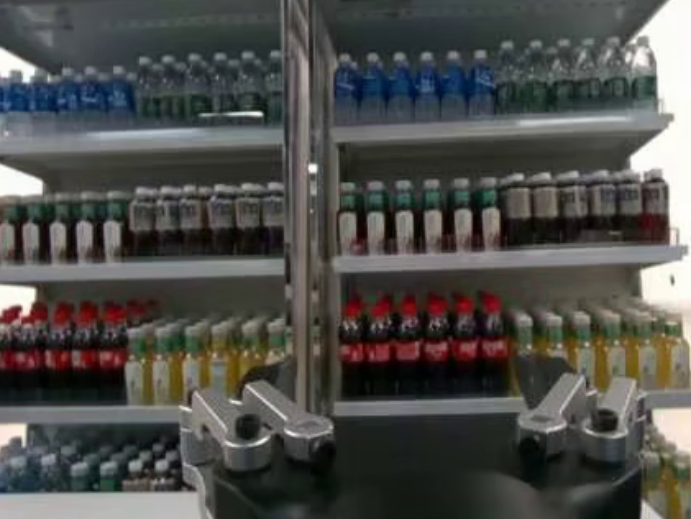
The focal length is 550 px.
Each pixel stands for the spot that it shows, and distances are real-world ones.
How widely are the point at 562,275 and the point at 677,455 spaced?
574 mm

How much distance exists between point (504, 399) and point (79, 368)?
3.448ft

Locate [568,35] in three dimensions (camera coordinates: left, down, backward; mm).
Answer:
(-677, -679, -1578)

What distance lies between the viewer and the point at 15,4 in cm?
150.4

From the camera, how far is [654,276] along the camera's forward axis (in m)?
1.584

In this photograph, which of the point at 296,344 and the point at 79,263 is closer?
the point at 296,344

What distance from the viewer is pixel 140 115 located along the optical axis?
4.923 ft

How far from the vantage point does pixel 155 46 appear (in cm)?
171.8

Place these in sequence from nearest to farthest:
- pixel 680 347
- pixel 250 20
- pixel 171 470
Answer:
pixel 680 347 → pixel 171 470 → pixel 250 20

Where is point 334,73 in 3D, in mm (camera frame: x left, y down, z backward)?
(27, -480, -1402)

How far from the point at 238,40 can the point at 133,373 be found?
99.4 centimetres

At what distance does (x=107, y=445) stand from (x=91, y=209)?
64.4 cm

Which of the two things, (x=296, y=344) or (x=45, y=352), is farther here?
(x=45, y=352)

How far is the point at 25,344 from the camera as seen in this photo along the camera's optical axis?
4.747ft

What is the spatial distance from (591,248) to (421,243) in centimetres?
42.1

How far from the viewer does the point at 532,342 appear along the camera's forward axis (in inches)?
51.09

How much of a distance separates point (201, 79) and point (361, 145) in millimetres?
462

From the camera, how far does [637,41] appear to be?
1.328 meters

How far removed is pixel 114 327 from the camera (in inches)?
56.50

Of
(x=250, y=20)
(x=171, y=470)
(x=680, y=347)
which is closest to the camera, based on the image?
(x=680, y=347)

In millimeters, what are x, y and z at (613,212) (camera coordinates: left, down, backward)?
(-667, -116, -1298)

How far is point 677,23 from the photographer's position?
1.722 meters

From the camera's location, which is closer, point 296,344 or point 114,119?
point 296,344
